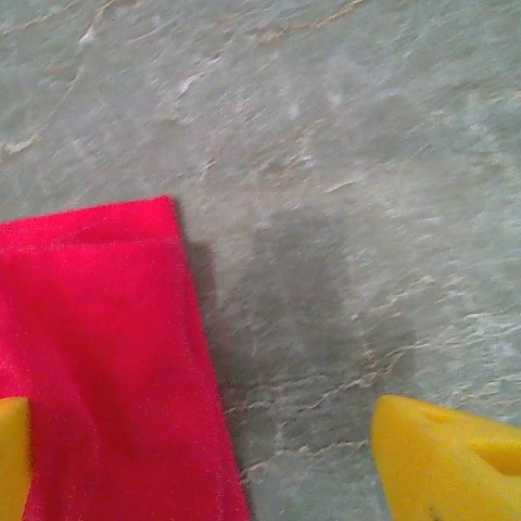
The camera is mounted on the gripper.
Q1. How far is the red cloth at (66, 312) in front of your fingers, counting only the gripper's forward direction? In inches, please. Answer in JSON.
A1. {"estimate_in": 0.8}

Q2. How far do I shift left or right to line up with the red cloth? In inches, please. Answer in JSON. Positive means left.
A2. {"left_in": 1.3}

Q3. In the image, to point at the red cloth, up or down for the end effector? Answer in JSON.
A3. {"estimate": "up"}

